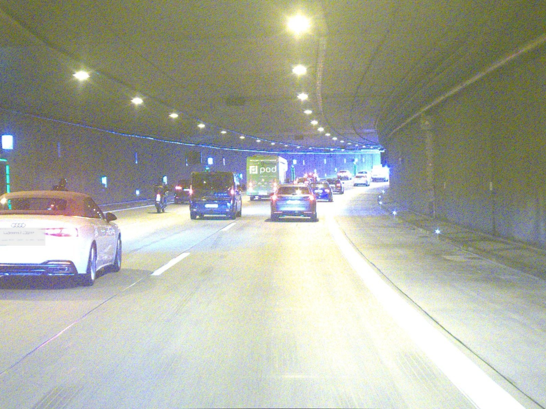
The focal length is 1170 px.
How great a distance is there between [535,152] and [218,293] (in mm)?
10714

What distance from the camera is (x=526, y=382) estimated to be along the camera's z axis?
926 cm

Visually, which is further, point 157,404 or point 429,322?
point 429,322

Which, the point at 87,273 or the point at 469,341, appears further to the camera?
the point at 87,273

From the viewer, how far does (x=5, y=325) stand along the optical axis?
40.8 feet

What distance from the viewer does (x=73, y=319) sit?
13.2 meters

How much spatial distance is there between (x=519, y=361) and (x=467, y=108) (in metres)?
25.5

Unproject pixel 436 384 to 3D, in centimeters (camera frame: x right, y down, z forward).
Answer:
(129, 141, 922)

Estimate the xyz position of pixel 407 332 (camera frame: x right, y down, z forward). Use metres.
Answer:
(1.42, 1.34, 12.33)

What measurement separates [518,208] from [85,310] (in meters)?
15.1

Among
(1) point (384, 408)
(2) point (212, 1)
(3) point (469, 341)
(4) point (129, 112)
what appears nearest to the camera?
(1) point (384, 408)

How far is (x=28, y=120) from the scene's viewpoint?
46.8 m

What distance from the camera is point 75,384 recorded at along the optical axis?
8.97 meters

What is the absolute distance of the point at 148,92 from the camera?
42.8m

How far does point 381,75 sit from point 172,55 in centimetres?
1066

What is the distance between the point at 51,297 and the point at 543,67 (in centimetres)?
1224

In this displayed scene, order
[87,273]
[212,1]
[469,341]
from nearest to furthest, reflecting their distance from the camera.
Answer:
[469,341]
[87,273]
[212,1]

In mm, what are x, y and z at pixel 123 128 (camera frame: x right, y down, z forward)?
(-8432, -4265, 65954)

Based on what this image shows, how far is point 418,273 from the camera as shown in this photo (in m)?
20.6

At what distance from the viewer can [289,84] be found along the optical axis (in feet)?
142

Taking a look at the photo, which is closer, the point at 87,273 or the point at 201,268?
the point at 87,273

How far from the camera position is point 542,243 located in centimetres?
2426

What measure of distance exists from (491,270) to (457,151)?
1670 cm
